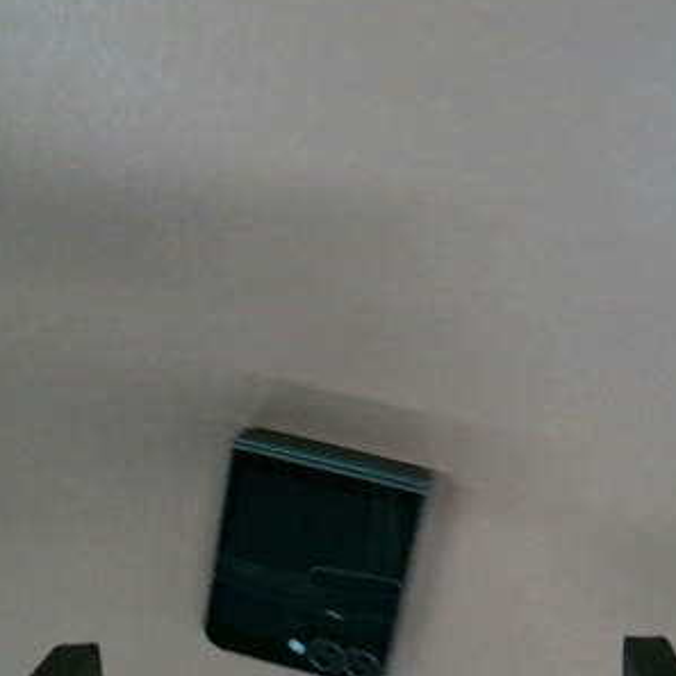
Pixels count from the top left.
Q1. Looking at the picture, what's the actual width of the phone (centimeters)? Format: JSON
A1. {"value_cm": 6.8}

